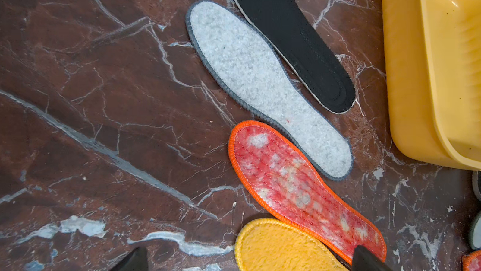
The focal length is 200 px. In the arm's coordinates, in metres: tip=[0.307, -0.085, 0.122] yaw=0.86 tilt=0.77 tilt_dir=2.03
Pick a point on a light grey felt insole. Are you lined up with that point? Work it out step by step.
Light grey felt insole: pixel (239, 57)
Going straight down, the gripper lands at: (210, 223)
Gap right in the image ≈ 0.024 m
Gap up in the image ≈ 0.167 m
Image right, in the arm's axes = (cos(yaw), sin(yaw)) = (cos(0.86), sin(0.86)) = (0.652, 0.758)
Image up, in the arm's axes = (-sin(yaw), cos(yaw)) = (-0.758, 0.652)
Move = gap right × image right + gap up × image up = 0.024 × (0.652, 0.758) + 0.167 × (-0.758, 0.652) = (-0.111, 0.127) m
New position = tip + move = (0.307, -0.085) + (-0.111, 0.127) = (0.196, 0.042) m
Distance to move = √((-0.111)² + 0.127²) = 0.169 m
Lined up (within 0.02 m)? 0.169 ≥ 0.02, so no
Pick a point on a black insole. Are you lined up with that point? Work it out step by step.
Black insole: pixel (269, 8)
Going straight down, the gripper lands at: (210, 223)
Gap right in the image ≈ 0.062 m
Gap up in the image ≈ 0.238 m
Image right, in the arm's axes = (cos(yaw), sin(yaw)) = (cos(0.86), sin(0.86)) = (0.652, 0.758)
Image up, in the arm's axes = (-sin(yaw), cos(yaw)) = (-0.758, 0.652)
Move = gap right × image right + gap up × image up = 0.062 × (0.652, 0.758) + 0.238 × (-0.758, 0.652) = (-0.140, 0.202) m
New position = tip + move = (0.307, -0.085) + (-0.140, 0.202) = (0.167, 0.117) m
Distance to move = √((-0.140)² + 0.202²) = 0.246 m
Lined up (within 0.02 m)? 0.246 ≥ 0.02, so no
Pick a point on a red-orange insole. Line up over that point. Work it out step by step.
Red-orange insole: pixel (279, 176)
Going straight down, the gripper lands at: (210, 223)
Gap right in the image ≈ 0.073 m
Gap up in the image ≈ 0.043 m
Image right, in the arm's axes = (cos(yaw), sin(yaw)) = (cos(0.86), sin(0.86)) = (0.652, 0.758)
Image up, in the arm's axes = (-sin(yaw), cos(yaw)) = (-0.758, 0.652)
Move = gap right × image right + gap up × image up = 0.073 × (0.652, 0.758) + 0.043 × (-0.758, 0.652) = (0.015, 0.083) m
New position = tip + move = (0.307, -0.085) + (0.015, 0.083) = (0.322, -0.002) m
Distance to move = √(0.015² + 0.083²) = 0.084 m
Lined up already (within 0.02 m)? 0.084 ≥ 0.02, so no
